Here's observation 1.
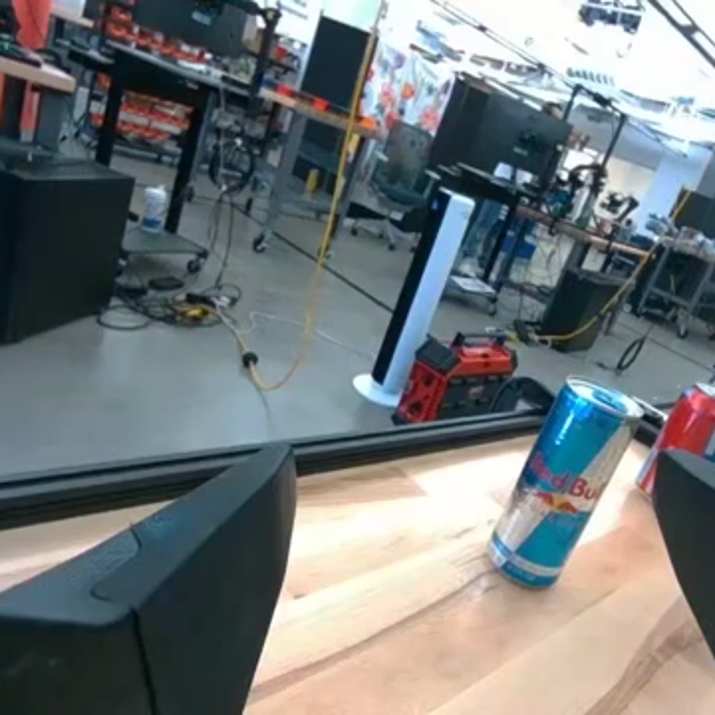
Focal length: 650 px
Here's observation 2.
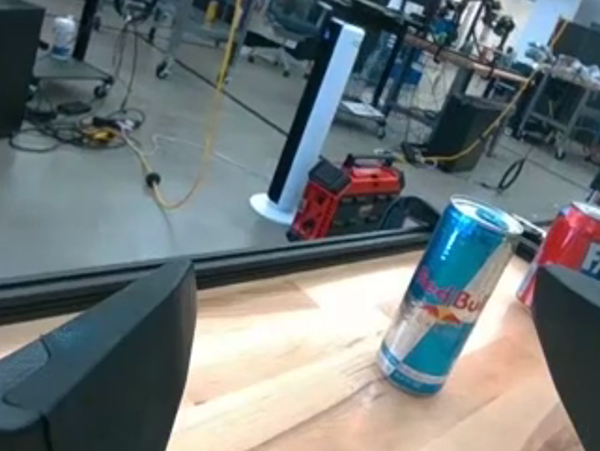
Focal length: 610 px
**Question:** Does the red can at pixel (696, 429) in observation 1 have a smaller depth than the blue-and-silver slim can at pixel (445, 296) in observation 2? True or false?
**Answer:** false

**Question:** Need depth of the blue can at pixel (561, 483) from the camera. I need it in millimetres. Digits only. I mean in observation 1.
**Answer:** 392

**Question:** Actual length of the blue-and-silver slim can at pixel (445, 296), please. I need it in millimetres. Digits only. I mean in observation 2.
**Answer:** 138

